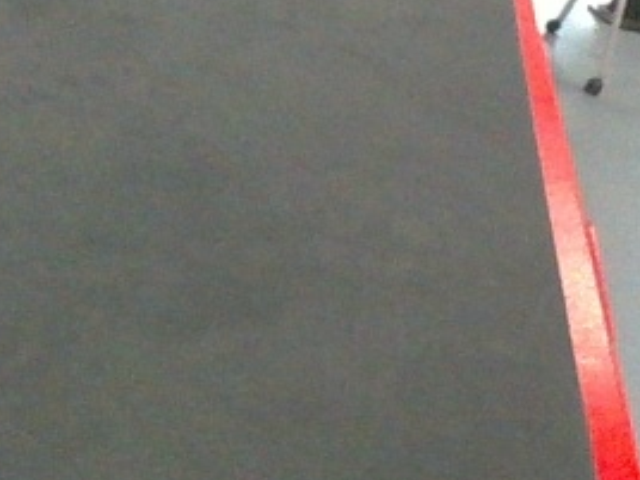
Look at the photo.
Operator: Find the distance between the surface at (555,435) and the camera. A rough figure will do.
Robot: approx. 20 inches
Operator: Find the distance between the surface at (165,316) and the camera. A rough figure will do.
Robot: approx. 21 inches
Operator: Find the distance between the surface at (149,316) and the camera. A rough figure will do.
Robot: approx. 21 inches
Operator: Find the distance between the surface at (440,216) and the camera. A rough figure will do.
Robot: approx. 27 inches
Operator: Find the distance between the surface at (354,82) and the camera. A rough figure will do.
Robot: approx. 34 inches
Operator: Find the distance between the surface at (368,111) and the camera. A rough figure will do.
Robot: approx. 32 inches
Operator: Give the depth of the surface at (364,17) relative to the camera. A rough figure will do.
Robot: approx. 39 inches
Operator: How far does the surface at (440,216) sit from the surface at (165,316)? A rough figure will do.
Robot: approx. 10 inches
